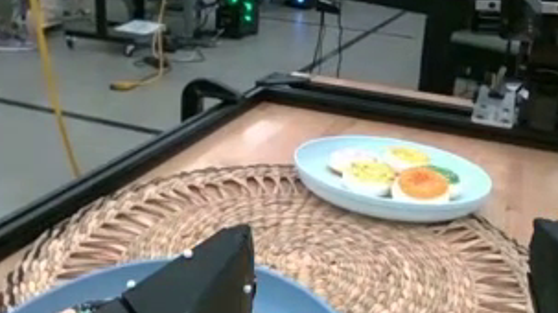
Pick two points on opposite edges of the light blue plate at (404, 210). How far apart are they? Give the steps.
True span: about 17.5 cm
Edges: (297, 165), (488, 193)
Apparent span = sqrt((488 - 297)^2 + (193 - 165)^2) = 193 px
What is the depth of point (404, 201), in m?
0.50
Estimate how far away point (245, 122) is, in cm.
72.6
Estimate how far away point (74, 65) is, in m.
3.81
